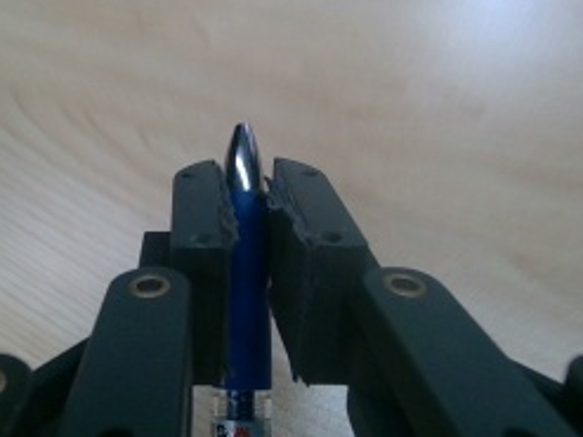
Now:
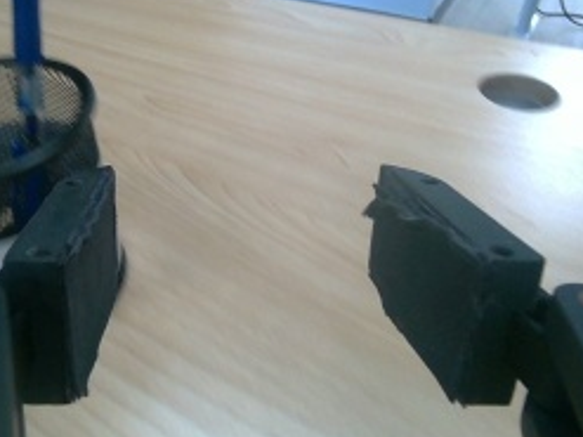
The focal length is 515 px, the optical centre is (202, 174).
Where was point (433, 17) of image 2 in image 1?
out of view
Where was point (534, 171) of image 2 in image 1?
[480, 23]
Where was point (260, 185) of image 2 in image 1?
[72, 86]
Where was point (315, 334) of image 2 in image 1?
hidden
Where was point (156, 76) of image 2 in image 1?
out of view
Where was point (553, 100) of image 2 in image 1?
out of view
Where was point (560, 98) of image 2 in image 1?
out of view
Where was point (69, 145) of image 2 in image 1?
out of view
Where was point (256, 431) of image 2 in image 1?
out of view
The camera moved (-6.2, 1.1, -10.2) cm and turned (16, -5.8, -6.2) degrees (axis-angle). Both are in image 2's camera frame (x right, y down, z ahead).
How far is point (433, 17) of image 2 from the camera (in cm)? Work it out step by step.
Same point in image 1: out of view, so can't triangulate
Estimated depth ~ 171.8 cm
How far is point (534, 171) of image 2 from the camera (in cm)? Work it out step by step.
Same point in image 1: (480, 23)
Lens distortion: small
Corrected for the turn = (480, 23) rotated by (-16, 5.8, 6.2) degrees = (548, 200)
Disparity in y = 200 - 171 = 29 px
Pixels from centre = 200 - 174 = 26 px
Depth = (focal length * move down - pixels from centre * move ahead) / disparity = (515 * 1.1 - 26 * (-10.2)) / 29 = (566.5 - (-265.2)) / 29 = 831.7 / 29 = 28.7 cm
